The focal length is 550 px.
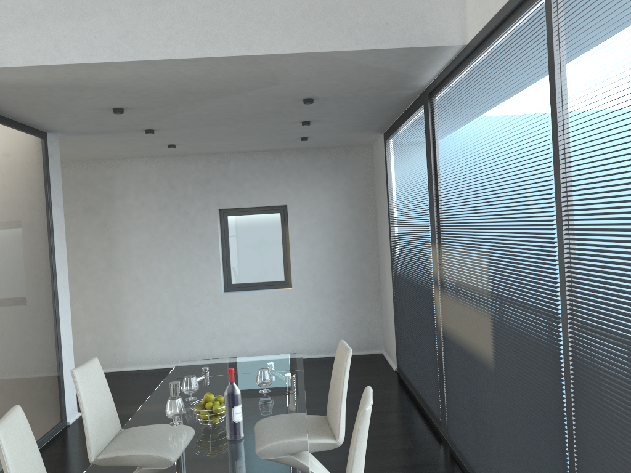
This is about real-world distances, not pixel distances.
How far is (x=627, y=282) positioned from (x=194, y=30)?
8.35 feet

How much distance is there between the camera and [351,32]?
3.15 meters

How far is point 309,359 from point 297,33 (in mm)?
4713

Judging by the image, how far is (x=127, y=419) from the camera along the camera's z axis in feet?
16.8

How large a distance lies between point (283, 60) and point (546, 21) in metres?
1.55

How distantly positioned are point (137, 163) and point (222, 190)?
1.13 m

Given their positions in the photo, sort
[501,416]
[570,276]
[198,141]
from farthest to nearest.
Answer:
[198,141]
[501,416]
[570,276]

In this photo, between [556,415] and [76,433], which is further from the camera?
[76,433]

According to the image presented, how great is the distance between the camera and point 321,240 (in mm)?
7065

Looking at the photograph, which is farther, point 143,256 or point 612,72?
point 143,256

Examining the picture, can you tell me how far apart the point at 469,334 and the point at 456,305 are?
298 millimetres

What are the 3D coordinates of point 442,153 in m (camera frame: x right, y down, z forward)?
(0.91, -0.59, 3.92)

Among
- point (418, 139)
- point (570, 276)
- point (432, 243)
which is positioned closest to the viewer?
point (570, 276)

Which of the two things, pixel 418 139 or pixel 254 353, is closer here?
pixel 418 139

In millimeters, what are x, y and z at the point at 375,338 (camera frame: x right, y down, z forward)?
(782, 1328, 7116)

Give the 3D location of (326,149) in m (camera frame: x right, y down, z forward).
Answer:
(0.14, -1.12, 7.05)

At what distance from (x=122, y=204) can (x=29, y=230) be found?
2409 mm

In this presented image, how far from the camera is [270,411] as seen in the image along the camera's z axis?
289 centimetres

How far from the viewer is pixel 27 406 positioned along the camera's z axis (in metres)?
4.36

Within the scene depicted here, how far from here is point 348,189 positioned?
23.2 feet

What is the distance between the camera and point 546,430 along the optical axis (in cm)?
244

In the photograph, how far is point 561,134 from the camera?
7.04 ft

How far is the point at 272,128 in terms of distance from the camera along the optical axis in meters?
5.46
